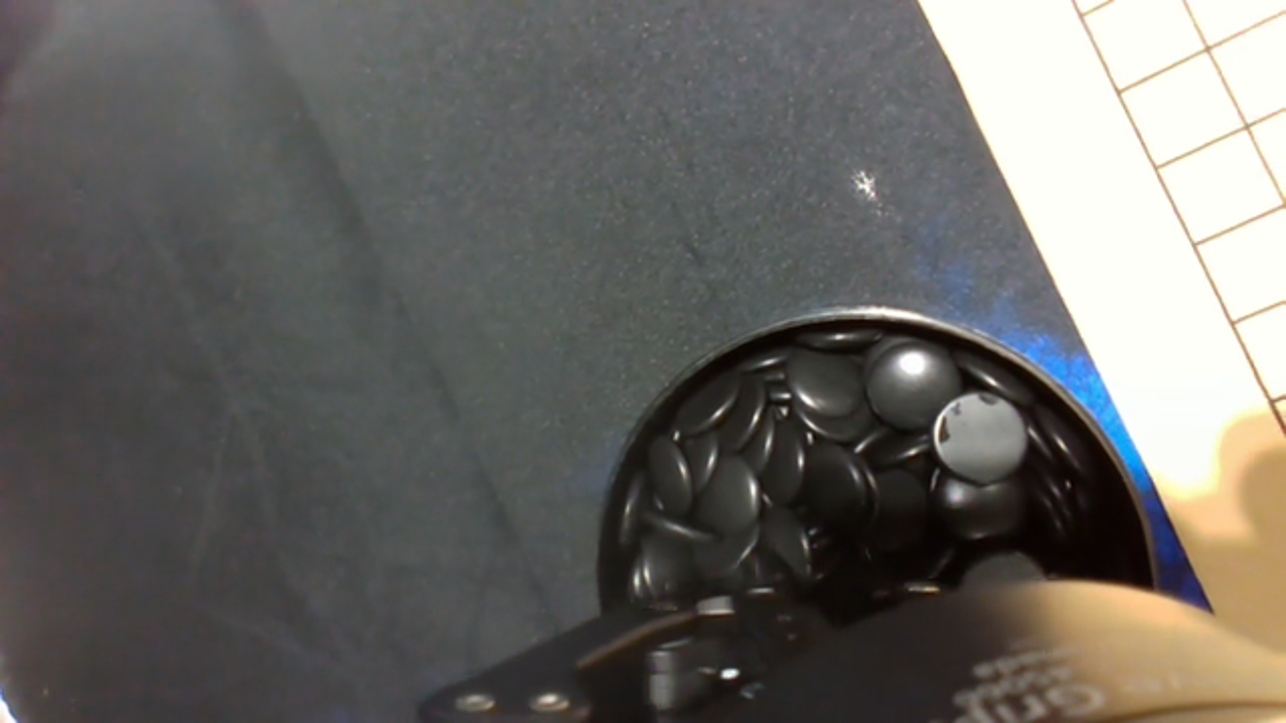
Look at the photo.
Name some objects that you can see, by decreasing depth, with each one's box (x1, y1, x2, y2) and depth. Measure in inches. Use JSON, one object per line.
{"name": "black go stone", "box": [641, 508, 719, 544], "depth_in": 9.2}
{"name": "black go stone", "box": [619, 470, 651, 548], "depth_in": 9.2}
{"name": "black go stone", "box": [647, 438, 693, 516], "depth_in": 9.1}
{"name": "black go stone", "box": [683, 430, 719, 494], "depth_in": 9.1}
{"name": "black go stone", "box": [675, 374, 739, 438], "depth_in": 9.1}
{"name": "black go stone", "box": [693, 456, 762, 536], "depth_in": 9.1}
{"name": "black go stone", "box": [719, 376, 768, 452], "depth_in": 9.0}
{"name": "black go stone", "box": [760, 508, 812, 582], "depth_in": 9.0}
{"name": "black go stone", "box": [760, 418, 806, 506], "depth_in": 9.0}
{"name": "black go stone", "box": [786, 349, 864, 418], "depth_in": 8.9}
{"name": "black go stone", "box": [794, 400, 876, 444], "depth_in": 8.9}
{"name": "black go stone", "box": [804, 442, 876, 530], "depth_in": 8.9}
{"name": "black go stone", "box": [798, 327, 882, 351], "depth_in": 8.8}
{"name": "black go stone", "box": [866, 468, 928, 552], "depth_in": 8.7}
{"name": "black go stone", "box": [866, 341, 962, 432], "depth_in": 8.6}
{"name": "black go stone", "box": [930, 470, 1027, 540], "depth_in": 8.5}
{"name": "black go stone", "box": [960, 550, 1045, 588], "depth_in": 8.4}
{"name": "black go stone", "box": [932, 392, 1029, 484], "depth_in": 8.3}
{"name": "black go stone", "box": [952, 349, 1035, 406], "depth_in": 8.3}
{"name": "round black bowl", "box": [597, 309, 1157, 611], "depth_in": 8.1}

